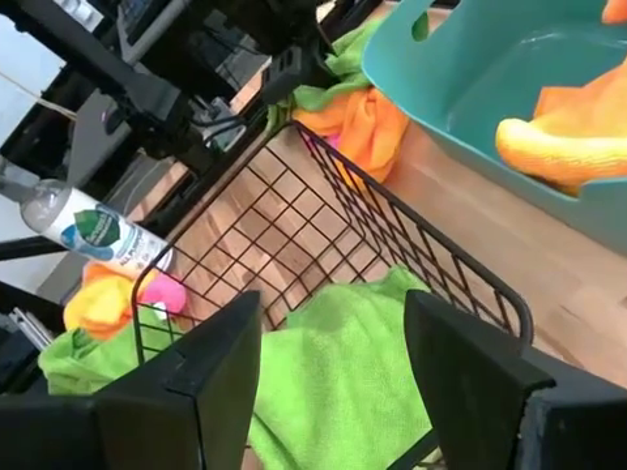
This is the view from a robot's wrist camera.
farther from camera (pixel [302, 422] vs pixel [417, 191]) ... pixel [417, 191]
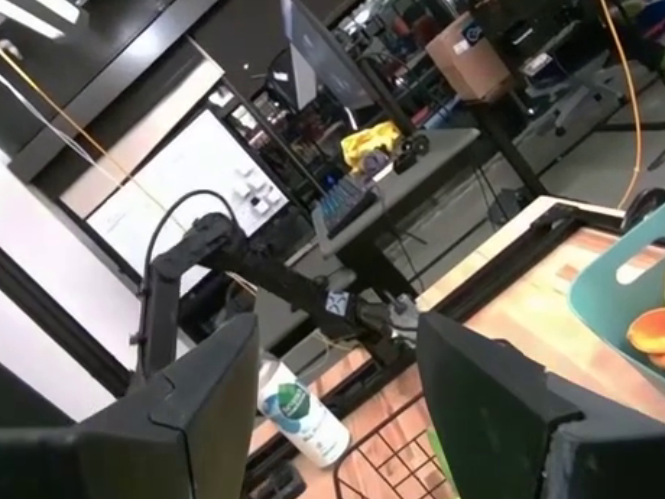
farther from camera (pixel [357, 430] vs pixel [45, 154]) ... pixel [45, 154]
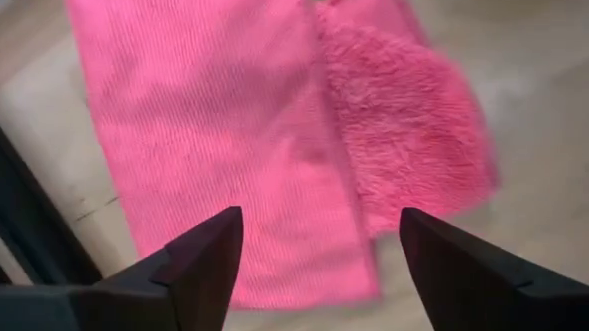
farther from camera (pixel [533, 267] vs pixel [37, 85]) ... pixel [37, 85]
